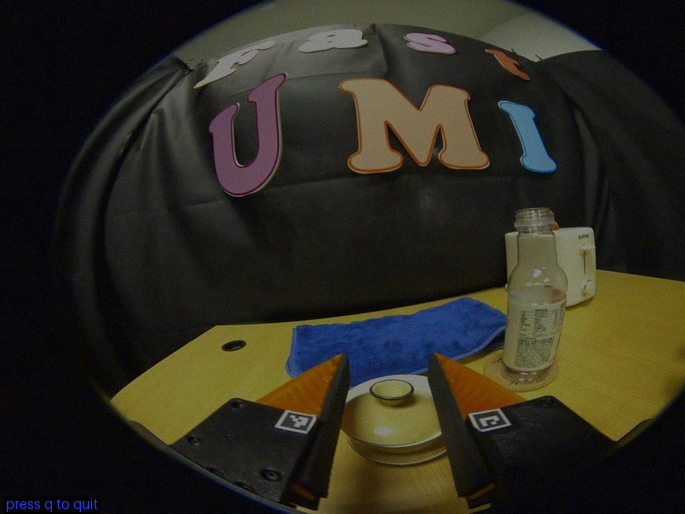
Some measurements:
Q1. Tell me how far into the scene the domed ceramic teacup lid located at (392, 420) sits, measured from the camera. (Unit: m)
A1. The z-distance from the camera to the domed ceramic teacup lid located at (392, 420) is 0.10 metres.

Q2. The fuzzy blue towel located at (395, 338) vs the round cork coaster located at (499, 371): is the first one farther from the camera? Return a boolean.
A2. True

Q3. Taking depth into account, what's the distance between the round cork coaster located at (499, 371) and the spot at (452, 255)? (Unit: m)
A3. A string stretched from the round cork coaster located at (499, 371) to the spot at (452, 255) would measure 0.34 metres.

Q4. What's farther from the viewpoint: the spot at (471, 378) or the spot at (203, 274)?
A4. Comparing the spot at (203, 274) and the spot at (471, 378), the more distant object is the spot at (203, 274).

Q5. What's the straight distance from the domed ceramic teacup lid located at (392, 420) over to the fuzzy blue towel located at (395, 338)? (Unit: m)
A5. The distance separating the domed ceramic teacup lid located at (392, 420) and the fuzzy blue towel located at (395, 338) is roughly 0.18 metres.

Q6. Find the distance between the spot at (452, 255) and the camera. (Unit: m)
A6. Measured from the camera, the spot at (452, 255) is 0.47 metres away.

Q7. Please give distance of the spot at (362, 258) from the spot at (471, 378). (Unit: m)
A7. A straight line from the spot at (362, 258) to the spot at (471, 378) would be 0.40 metres long.

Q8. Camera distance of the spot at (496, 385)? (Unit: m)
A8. The distance from the camera to the spot at (496, 385) comes out to 0.07 metres.

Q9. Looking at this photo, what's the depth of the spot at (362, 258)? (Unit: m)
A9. The spot at (362, 258) sits 0.48 metres from the camera.

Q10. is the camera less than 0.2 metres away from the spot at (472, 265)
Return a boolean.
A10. False

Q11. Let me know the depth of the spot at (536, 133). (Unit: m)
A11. Measured from the camera, the spot at (536, 133) is 0.40 metres away.

